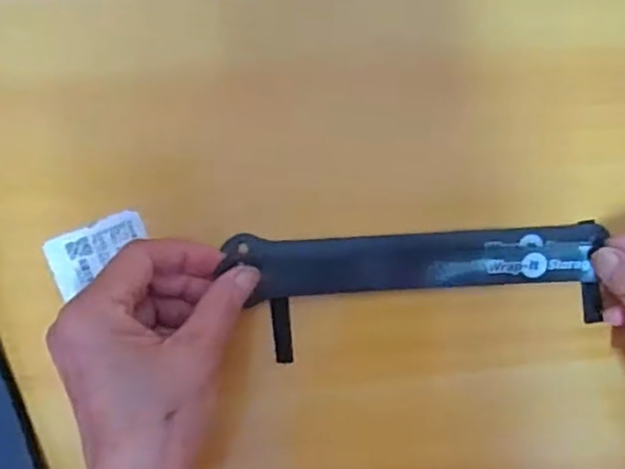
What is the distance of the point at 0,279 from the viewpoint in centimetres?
35.3

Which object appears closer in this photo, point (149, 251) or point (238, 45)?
point (149, 251)

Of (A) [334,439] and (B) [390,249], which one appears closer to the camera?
(B) [390,249]

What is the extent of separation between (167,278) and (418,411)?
16.9 cm

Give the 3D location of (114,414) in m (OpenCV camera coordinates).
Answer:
(-0.077, 0.071, 0.271)

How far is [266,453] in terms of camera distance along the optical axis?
381 millimetres

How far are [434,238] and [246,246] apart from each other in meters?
0.096

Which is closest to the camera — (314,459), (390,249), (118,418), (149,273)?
(118,418)

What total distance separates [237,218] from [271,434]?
127 millimetres

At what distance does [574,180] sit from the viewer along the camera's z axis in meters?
0.345

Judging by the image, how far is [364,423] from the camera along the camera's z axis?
1.273 ft

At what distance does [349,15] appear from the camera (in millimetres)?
361

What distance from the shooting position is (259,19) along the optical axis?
1.191ft

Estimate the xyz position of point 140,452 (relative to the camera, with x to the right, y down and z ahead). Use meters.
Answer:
(-0.066, 0.085, 0.267)

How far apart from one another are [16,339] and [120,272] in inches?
3.69

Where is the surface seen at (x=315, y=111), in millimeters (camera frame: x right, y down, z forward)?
(3, -65, 362)

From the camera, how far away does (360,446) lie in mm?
390

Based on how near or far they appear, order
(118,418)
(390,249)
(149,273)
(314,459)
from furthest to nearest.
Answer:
(314,459)
(390,249)
(149,273)
(118,418)

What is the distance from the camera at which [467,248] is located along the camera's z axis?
0.338m

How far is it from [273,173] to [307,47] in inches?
2.77

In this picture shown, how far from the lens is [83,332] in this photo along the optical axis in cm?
28.0

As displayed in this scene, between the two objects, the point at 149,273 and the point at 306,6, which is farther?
the point at 306,6

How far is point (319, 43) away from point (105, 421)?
0.708 ft
